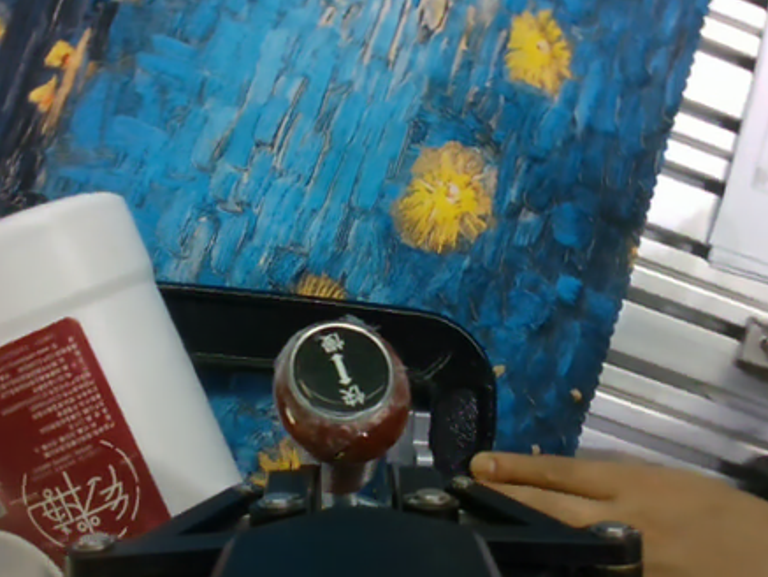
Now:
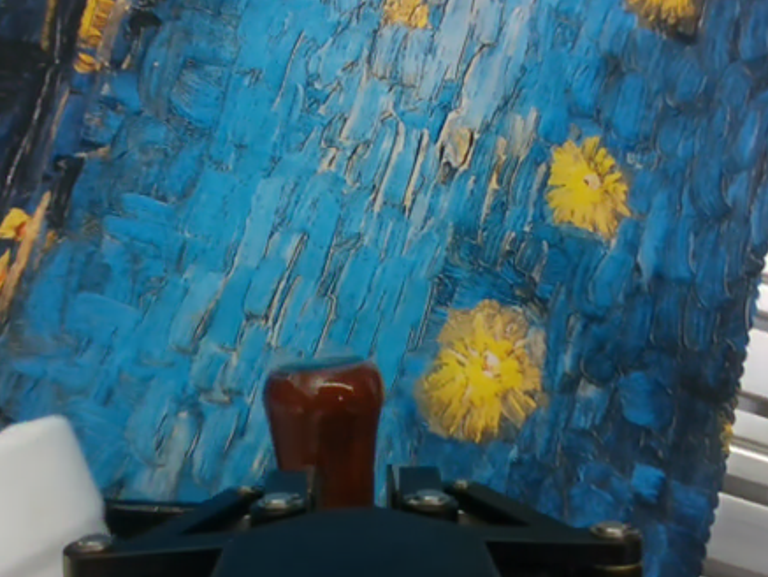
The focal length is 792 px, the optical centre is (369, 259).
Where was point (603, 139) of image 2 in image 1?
[553, 13]
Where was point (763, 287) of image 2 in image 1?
[671, 142]
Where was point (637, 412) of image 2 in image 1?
[564, 234]
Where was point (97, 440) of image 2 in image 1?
hidden
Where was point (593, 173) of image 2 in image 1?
[544, 40]
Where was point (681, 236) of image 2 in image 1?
[610, 97]
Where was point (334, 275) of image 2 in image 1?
[329, 114]
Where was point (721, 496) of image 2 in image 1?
[624, 302]
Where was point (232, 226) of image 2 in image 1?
[245, 67]
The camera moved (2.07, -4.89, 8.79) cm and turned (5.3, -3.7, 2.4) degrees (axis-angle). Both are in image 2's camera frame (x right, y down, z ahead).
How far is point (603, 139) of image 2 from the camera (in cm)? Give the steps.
Match in image 1: (553, 13)
Lens distortion: small
With the camera's turn undone = (553, 13) rotated by (-5.3, 3.7, -2.4) degrees = (594, 80)
Parallax in y = 80 - 139 = -59 px
Pixels from centre = 80 - 259 = -179 px
Depth = (focal length * move down - pixels from centre * move ahead) / parallax = (792 * (-4.89) - (-179) * 8.79) / (-59) = (-3872.88 - (-1573.41)) / (-59) = -2299.47 / (-59) = 39.0 cm
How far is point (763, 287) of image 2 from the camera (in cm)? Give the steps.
Match in image 1: (671, 142)
Lens distortion: small
With the camera's turn undone = (671, 142) rotated by (-5.3, 3.7, -2.4) degrees = (724, 200)
Parallax in y = 200 - 287 = -87 px
Pixels from centre = 200 - 259 = -59 px
Depth = (focal length * move down - pixels from centre * move ahead) / parallax = (792 * (-4.89) - (-59) * 8.79) / (-87) = (-3872.88 - (-518.61)) / (-87) = -3354.27 / (-87) = 38.6 cm
